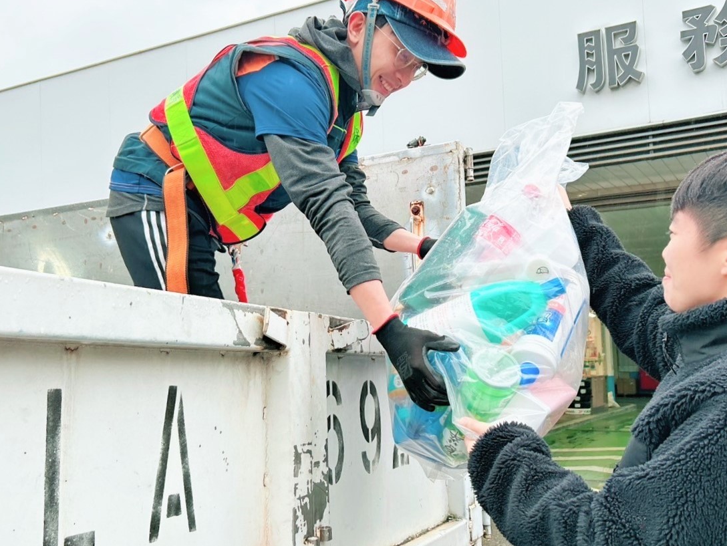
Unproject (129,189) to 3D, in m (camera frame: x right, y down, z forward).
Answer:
(-0.65, -0.23, 2.01)

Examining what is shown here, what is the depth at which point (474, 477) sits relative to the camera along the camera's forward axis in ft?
3.76

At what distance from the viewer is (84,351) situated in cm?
107

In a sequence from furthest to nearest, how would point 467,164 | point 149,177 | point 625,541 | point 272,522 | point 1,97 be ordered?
point 1,97 → point 467,164 → point 149,177 → point 272,522 → point 625,541

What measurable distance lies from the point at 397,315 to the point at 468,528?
1.25 metres

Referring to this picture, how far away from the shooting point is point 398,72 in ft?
6.25

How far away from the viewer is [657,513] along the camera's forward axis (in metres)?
0.91

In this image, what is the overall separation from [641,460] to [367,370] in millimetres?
970

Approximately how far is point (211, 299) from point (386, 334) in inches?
15.7

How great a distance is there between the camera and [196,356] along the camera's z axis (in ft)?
4.24

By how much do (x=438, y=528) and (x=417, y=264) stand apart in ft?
2.79

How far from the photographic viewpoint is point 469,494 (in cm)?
247

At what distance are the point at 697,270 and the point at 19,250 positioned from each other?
2.93 metres

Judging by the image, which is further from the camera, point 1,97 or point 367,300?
point 1,97

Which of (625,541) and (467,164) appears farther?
(467,164)

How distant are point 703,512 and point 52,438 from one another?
34.1 inches

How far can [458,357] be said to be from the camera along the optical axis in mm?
1446

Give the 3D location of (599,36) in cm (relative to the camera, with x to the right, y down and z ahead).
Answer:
(204, -205, 634)

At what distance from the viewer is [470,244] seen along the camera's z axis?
5.34ft

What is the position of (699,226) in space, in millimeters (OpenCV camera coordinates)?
(496, -68, 1076)

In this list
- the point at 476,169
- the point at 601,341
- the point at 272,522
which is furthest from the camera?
the point at 601,341

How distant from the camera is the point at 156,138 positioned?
2.02 metres

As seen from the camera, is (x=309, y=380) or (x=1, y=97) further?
(x=1, y=97)
